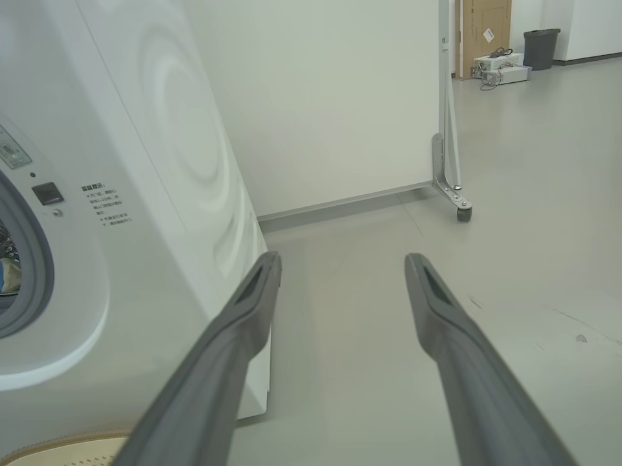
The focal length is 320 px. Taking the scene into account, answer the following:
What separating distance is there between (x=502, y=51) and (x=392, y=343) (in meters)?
3.211

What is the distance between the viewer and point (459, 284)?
2.443 feet

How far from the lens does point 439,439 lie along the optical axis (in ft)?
1.568

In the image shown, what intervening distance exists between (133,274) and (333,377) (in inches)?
16.50

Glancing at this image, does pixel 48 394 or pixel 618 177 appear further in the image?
pixel 618 177

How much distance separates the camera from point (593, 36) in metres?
2.481

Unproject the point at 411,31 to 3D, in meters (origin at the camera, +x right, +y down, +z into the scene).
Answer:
(0.273, -0.554, 0.847)

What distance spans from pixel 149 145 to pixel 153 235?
0.100m

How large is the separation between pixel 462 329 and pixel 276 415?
0.594 metres

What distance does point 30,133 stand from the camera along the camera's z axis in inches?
11.17

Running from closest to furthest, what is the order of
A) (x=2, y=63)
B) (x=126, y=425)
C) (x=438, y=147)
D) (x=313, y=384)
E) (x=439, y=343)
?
(x=439, y=343) < (x=2, y=63) < (x=126, y=425) < (x=313, y=384) < (x=438, y=147)

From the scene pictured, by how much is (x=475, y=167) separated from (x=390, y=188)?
454mm

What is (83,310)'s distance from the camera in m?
0.407

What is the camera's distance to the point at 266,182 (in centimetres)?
103.1

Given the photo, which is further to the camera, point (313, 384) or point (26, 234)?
point (313, 384)

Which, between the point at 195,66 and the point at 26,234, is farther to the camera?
the point at 195,66

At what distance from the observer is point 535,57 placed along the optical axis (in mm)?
2607

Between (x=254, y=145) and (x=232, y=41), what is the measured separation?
10.86 inches

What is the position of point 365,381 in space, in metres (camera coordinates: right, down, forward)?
(0.101, 0.280, 0.590)

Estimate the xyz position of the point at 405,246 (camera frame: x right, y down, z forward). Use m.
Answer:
(0.273, 0.040, 0.918)

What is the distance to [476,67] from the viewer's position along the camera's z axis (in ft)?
8.920

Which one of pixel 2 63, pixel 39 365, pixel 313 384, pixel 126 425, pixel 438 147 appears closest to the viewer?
pixel 2 63

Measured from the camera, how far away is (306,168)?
1.020 meters
